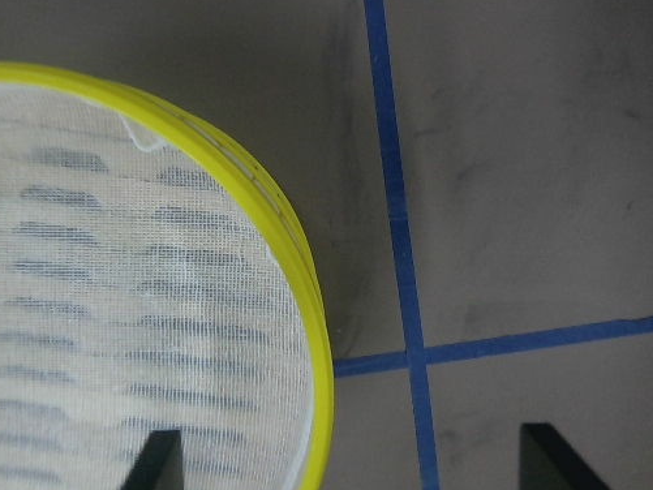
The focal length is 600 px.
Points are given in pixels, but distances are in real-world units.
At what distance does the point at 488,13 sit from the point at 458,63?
1.14 inches

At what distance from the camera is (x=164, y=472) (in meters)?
0.129

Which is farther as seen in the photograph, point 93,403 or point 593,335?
point 593,335

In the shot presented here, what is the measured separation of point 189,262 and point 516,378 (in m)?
0.201

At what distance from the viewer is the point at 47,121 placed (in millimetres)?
210

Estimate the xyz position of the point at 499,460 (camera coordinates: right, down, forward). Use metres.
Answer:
(0.096, 0.119, 0.342)

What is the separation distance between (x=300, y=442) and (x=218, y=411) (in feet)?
0.112

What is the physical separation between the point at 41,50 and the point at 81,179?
117 millimetres

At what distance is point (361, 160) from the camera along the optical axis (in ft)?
1.026

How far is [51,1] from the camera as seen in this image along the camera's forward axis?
0.953 ft

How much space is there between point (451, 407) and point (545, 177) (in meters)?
0.134

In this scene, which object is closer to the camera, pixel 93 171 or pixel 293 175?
pixel 93 171

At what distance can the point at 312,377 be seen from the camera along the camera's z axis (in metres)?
0.225

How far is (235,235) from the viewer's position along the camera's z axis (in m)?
0.224

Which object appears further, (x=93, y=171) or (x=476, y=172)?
(x=476, y=172)

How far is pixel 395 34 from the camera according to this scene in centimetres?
30.4

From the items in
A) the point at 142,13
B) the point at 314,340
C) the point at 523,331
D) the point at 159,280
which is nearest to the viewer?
the point at 314,340

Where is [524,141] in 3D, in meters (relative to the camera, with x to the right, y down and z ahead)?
(0.104, -0.054, 0.317)

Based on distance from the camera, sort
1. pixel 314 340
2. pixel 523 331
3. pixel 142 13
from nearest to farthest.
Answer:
pixel 314 340
pixel 142 13
pixel 523 331

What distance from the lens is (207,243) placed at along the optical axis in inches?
8.87

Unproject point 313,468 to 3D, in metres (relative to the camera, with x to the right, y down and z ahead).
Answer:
(-0.004, 0.075, 0.206)

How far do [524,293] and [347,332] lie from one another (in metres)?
0.098

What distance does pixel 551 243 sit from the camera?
0.326 meters
